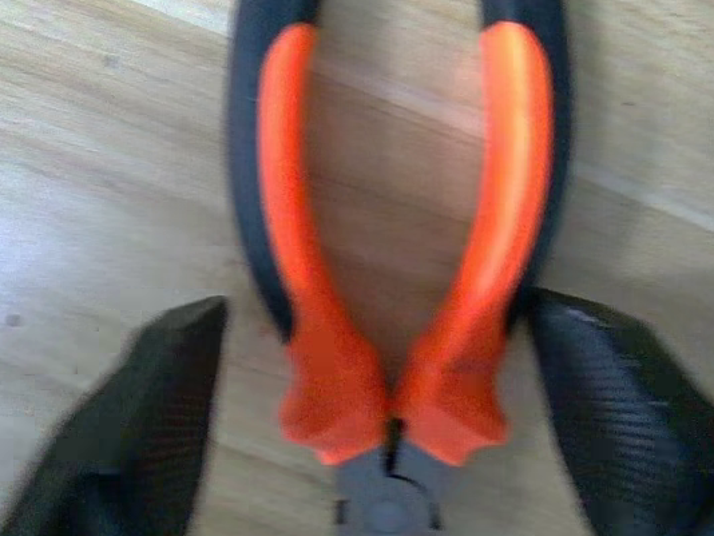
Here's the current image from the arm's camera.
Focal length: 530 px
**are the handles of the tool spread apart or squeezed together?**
the handles are spread apart.

**The spot at (x=139, y=296) is less than 200 millimetres from camera, true?**
yes

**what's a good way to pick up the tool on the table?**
grip it firmly by the padded part

**Are the camera and the pliers at (x=515, y=167) separated by more than 50 millimetres?**
yes

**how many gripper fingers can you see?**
there are two, one on each side.

**How much is the distance from the pliers at (x=515, y=167) to the spot at (x=348, y=186)?**
30 millimetres

